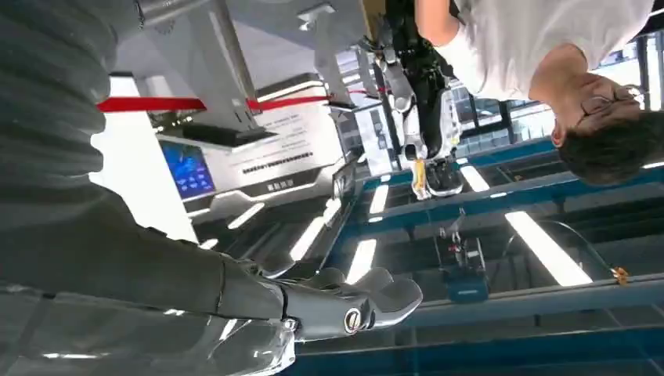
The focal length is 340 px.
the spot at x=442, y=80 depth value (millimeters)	1974
